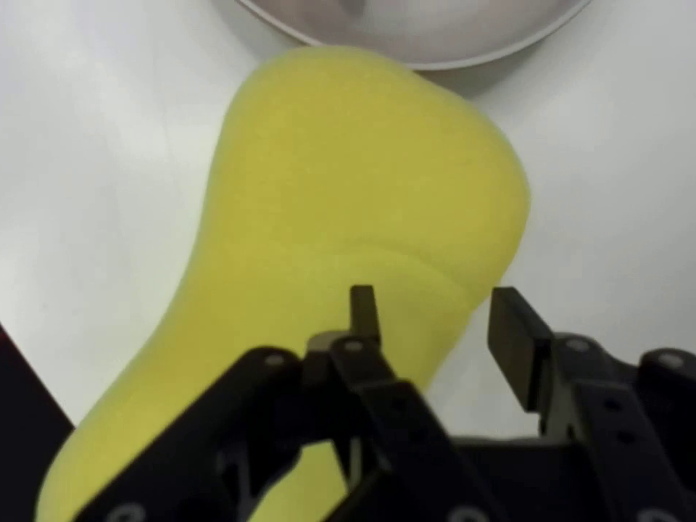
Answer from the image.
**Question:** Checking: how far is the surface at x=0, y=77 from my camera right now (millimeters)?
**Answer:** ~234 mm

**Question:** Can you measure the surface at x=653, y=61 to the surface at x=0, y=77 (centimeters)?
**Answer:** ~32.1 cm

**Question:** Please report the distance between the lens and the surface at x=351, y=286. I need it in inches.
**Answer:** ~6.8 in

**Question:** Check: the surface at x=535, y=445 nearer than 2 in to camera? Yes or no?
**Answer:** No

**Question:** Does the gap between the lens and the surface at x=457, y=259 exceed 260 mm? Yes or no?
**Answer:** No

